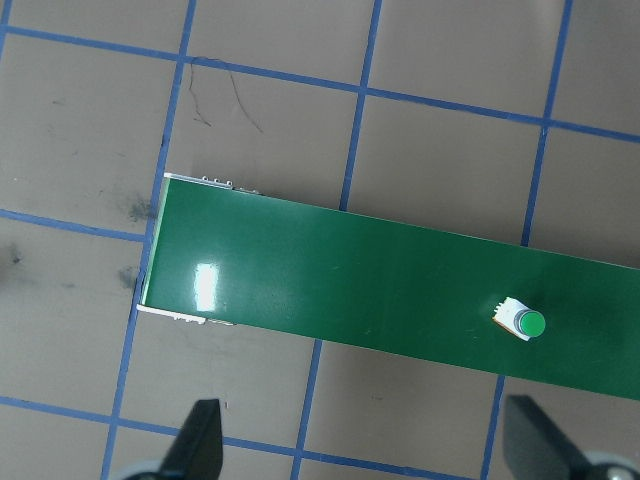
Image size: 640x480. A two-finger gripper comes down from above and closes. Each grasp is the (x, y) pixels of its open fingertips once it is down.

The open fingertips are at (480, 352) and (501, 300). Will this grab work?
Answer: No

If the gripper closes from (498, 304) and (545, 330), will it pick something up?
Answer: Yes

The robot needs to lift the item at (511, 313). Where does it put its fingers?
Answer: [[510, 344], [528, 297]]

